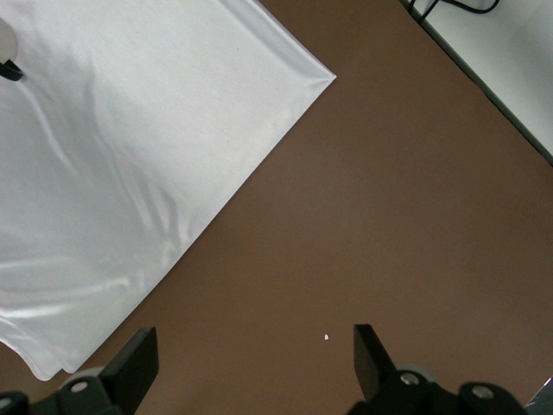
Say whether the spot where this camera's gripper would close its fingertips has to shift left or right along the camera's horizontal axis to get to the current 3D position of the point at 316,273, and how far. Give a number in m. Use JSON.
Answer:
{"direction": "right", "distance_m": 0.080}

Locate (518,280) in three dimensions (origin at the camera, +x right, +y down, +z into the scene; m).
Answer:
(0.475, 0.142, 0.654)

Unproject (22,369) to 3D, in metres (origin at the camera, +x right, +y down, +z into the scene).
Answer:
(-0.437, 0.274, 0.566)

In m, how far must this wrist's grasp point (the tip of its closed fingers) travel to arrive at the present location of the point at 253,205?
0.420

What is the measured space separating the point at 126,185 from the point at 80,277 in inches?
6.89

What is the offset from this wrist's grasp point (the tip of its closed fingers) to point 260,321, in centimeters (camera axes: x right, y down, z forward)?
(-2.2, 14.3, 44.0)

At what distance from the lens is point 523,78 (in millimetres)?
601

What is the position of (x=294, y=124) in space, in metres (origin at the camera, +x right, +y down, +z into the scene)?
(0.027, -0.142, 0.568)

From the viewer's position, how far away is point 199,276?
0.581 m

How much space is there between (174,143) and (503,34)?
60.6 centimetres

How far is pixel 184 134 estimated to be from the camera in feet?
1.802

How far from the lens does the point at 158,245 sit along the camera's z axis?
56.5cm

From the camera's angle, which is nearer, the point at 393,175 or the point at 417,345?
the point at 393,175

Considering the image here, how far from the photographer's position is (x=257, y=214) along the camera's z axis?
58.0cm

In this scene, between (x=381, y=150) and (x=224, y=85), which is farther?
(x=381, y=150)

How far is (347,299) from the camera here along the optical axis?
2.028 feet

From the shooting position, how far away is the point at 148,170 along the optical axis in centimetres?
54.9

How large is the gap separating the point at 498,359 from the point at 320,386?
36.8 cm

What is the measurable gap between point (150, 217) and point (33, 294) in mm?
233

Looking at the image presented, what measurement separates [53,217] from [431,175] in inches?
25.78

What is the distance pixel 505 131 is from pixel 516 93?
0.069m

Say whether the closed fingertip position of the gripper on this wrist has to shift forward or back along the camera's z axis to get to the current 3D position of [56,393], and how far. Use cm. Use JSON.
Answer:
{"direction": "back", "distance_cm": 6.3}

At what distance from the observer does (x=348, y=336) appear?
62.7cm

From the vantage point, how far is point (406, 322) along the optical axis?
2.092ft

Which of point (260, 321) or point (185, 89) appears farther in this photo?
point (260, 321)
